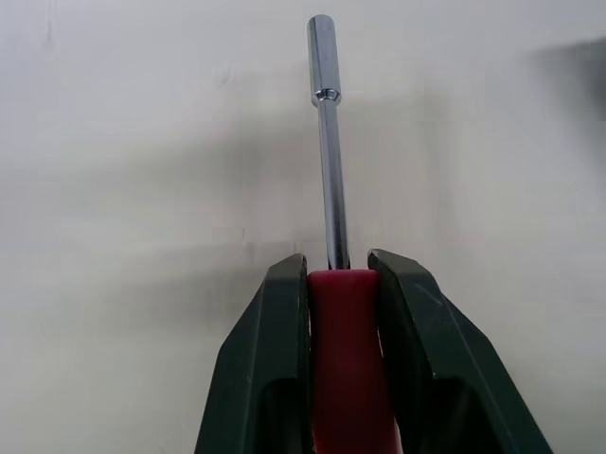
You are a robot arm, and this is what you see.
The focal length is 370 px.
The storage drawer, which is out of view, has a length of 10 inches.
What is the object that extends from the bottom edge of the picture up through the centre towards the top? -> A nut driver
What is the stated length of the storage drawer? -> 10 inches
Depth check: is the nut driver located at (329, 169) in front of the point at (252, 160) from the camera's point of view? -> yes
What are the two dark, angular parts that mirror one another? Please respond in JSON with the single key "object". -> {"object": "gripper fingers"}
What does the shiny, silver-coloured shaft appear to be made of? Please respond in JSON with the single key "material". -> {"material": "metal"}
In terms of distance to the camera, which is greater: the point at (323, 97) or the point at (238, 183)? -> The farther one is the point at (238, 183).
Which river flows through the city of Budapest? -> The Danube
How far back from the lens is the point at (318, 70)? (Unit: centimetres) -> Estimated at 10.6 centimetres.
